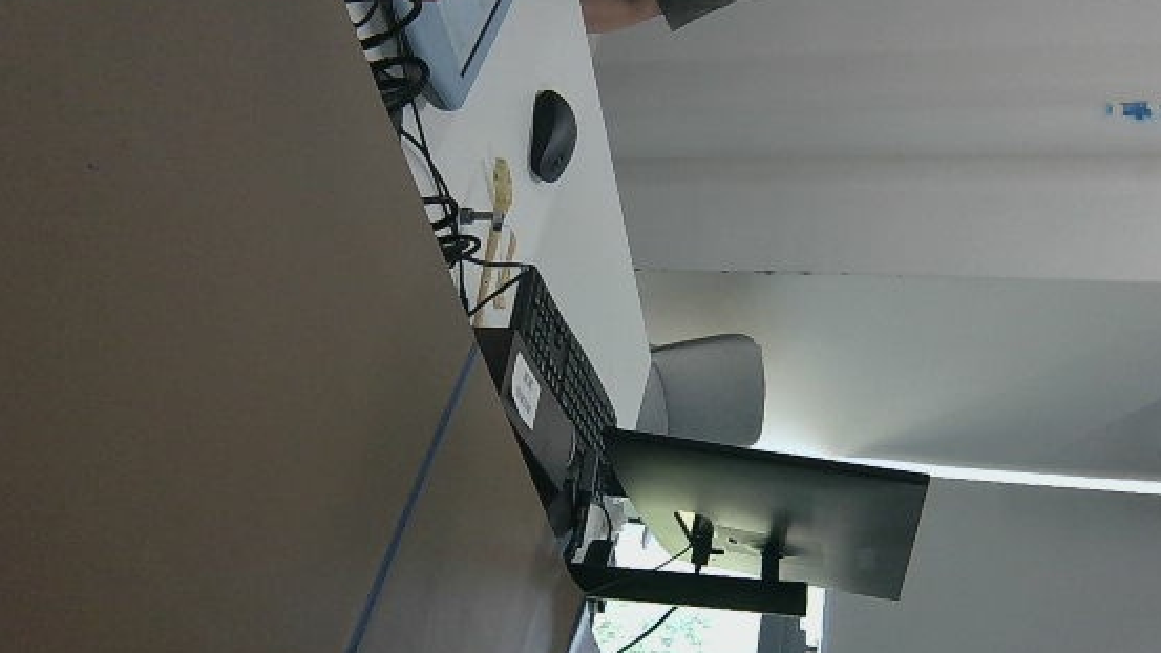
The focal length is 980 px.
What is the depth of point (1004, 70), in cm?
247.8
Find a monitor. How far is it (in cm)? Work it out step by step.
Position in the image: (824, 523)
Endpoints: (626, 495), (915, 537)
Apparent span = √((915 - 626)² + (537 - 495)²) = 292 px
Actual span ≈ 31.6 cm
Distance = focal length × actual span / apparent span = 980 × 31.6 / 292 = 106.1 cm
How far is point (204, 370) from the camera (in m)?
0.452
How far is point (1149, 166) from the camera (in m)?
2.220
